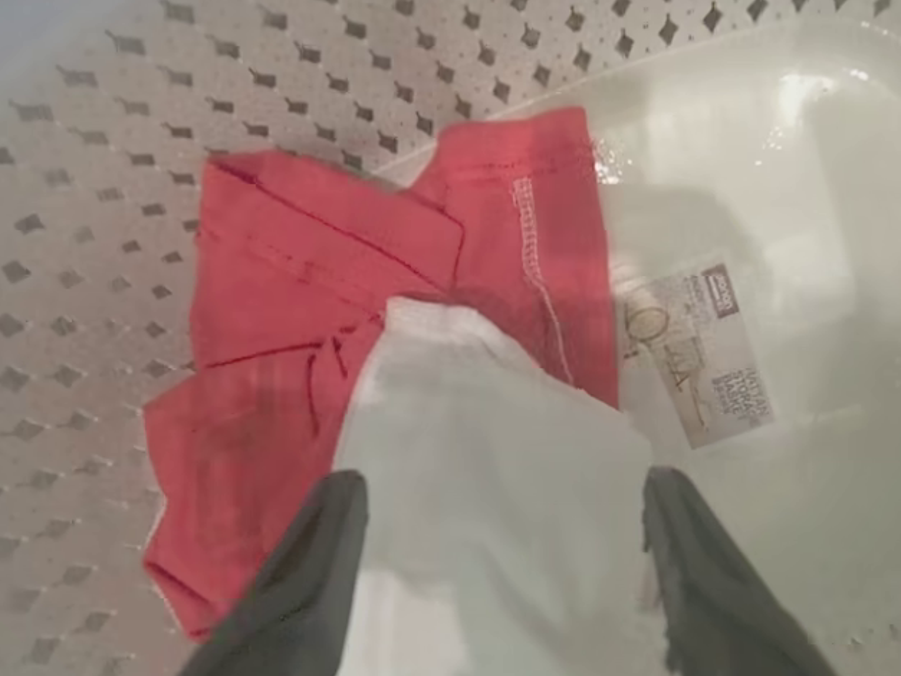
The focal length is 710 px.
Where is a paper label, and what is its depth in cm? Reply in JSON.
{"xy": [681, 312], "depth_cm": 23.9}
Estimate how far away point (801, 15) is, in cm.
16.4
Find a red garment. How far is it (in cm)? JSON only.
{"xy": [324, 243], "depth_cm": 20.3}
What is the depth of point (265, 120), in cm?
16.3
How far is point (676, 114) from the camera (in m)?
0.212
